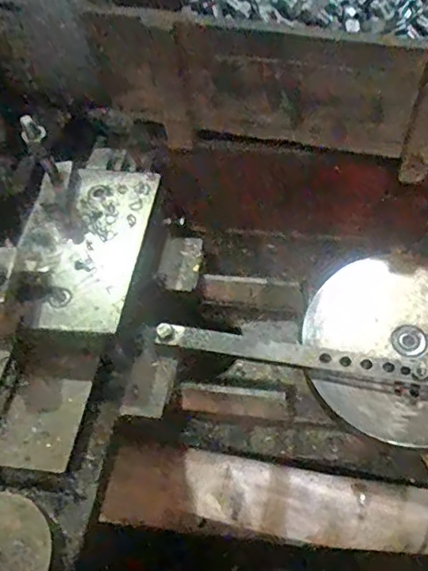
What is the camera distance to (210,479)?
550mm

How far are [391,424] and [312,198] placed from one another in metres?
0.327

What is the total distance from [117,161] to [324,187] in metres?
0.241

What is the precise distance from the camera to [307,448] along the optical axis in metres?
0.574

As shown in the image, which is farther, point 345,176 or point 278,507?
point 345,176

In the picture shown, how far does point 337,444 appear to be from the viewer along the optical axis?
0.566 meters

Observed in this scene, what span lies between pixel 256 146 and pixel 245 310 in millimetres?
185

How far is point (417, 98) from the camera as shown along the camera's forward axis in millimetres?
491

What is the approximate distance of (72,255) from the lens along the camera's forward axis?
50.4 centimetres

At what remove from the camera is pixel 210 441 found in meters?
0.587

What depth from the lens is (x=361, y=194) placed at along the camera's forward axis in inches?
26.44

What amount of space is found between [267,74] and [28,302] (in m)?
0.298

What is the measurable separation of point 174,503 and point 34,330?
23.2cm

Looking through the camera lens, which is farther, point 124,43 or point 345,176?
point 345,176

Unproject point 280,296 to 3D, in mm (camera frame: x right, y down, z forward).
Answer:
(67, 11, 544)

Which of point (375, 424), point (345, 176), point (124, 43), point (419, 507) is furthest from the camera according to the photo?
point (345, 176)

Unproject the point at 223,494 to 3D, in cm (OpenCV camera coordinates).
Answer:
(0.9, 21.2, 54.1)

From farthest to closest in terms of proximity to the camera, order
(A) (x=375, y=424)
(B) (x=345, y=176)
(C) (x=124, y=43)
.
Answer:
(B) (x=345, y=176) → (C) (x=124, y=43) → (A) (x=375, y=424)

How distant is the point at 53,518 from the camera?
430mm

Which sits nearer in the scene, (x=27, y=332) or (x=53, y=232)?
(x=27, y=332)

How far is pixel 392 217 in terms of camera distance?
70.1 cm

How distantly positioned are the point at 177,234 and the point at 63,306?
0.528 ft

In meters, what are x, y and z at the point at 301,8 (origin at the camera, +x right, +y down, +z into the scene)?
(0.092, -0.287, 0.583)
